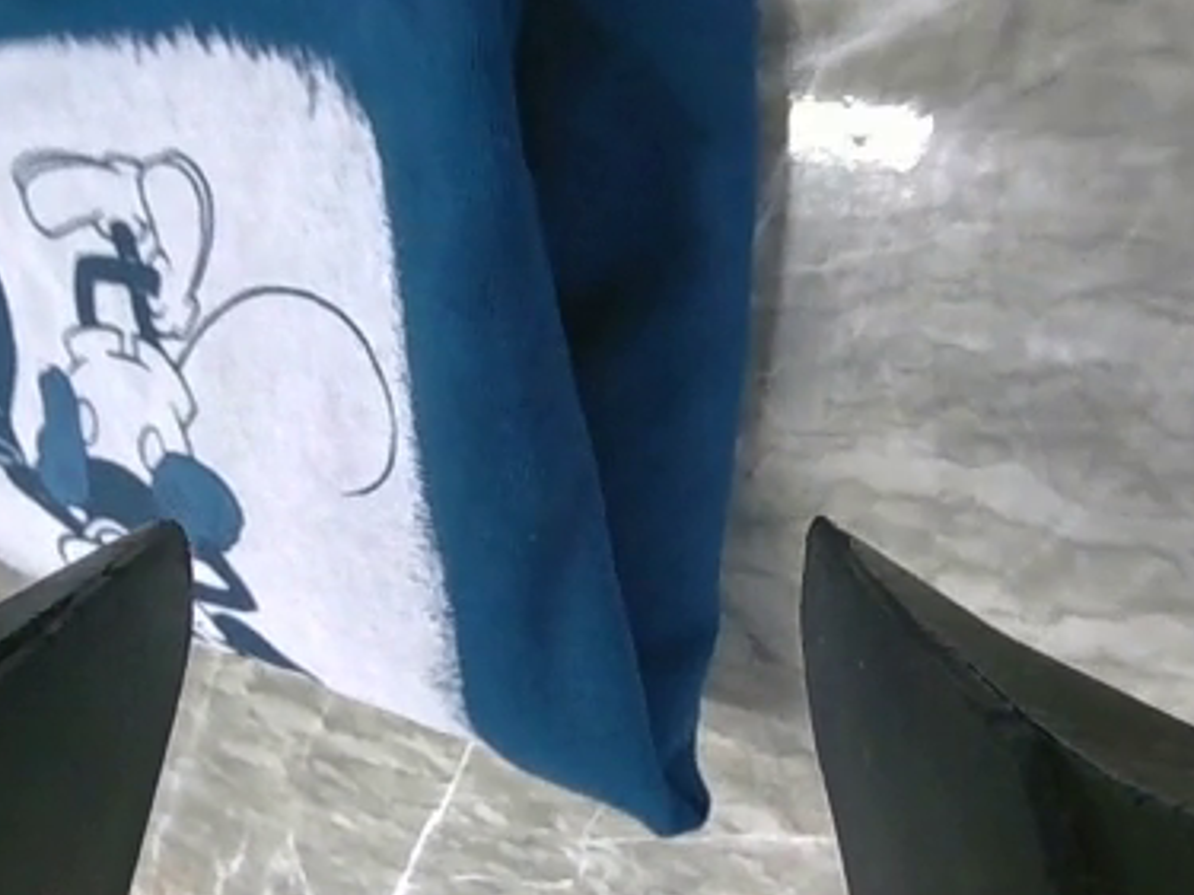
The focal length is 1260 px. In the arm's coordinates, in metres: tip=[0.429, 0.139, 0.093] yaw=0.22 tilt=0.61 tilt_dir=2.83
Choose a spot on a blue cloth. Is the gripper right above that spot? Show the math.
Blue cloth: pixel (230, 49)
Where the gripper would land: (717, 318)
Gap right in the image ≈ -0.073 m
Gap up in the image ≈ 0.037 m
Image right, in the arm's axes = (cos(yaw), sin(yaw)) = (cos(0.22), sin(0.22)) = (0.976, 0.218)
Image up, in the arm's axes = (-sin(yaw), cos(yaw)) = (-0.218, 0.976)
Move = gap right × image right + gap up × image up = -0.073 × (0.976, 0.218) + 0.037 × (-0.218, 0.976) = (-0.079, 0.020) m
Goal = tip + move = (0.429, 0.139) + (-0.079, 0.020) = (0.350, 0.159) m
Distance to move = √((-0.079)² + 0.020²) = 0.081 m
Lined up (within 0.02 m)? 0.081 ≥ 0.02, so no
